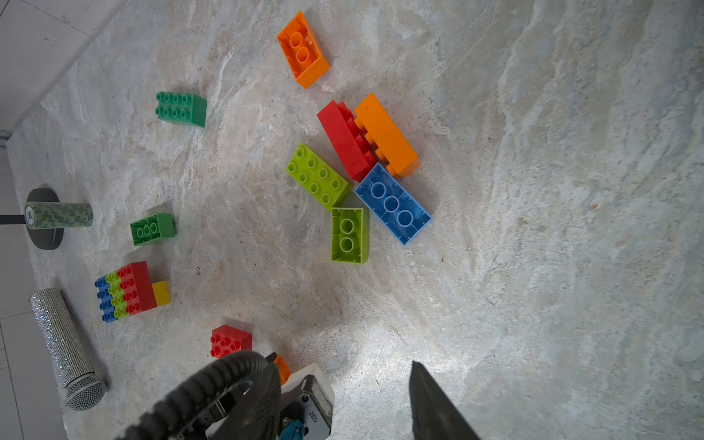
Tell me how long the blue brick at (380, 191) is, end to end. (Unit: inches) 2.6
